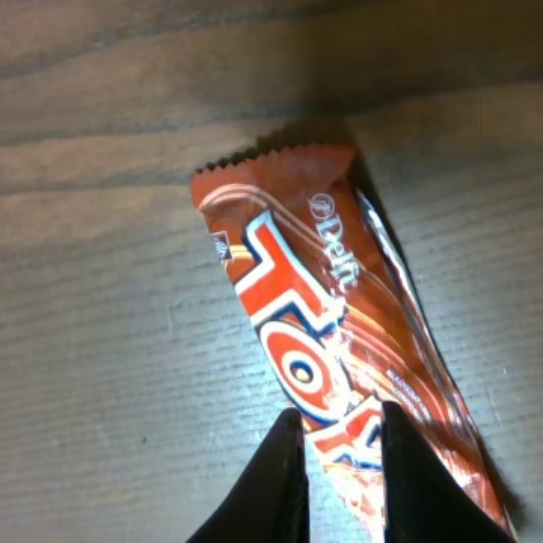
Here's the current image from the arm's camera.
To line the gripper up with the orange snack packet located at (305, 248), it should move 0.6cm to the left and 2.2cm up.
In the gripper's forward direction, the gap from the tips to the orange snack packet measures 4.9cm.
